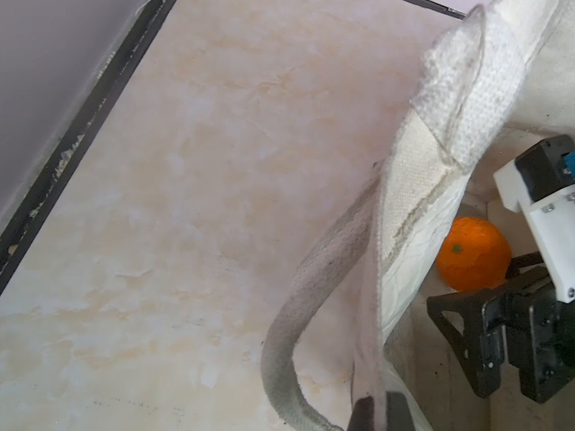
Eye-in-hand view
Q: How far is point 63,351 from where the picture was taken? Reply in plain English.
A: 32.9 centimeters, roughly.
Q: From the camera, how far is point 276,255? Reply in plain English.
A: I'd say 35.1 centimeters.
Q: Please estimate how far point 194,318 lies from point 63,351. Reply in plain English.
A: ~9.5 centimeters
Q: Depth estimate for point 194,318, please. Reply in plain English.
A: 33.3 centimeters.
Q: Please report the distance between the lens and point 261,195. Reply in plain English.
A: I'd say 37.5 centimeters.
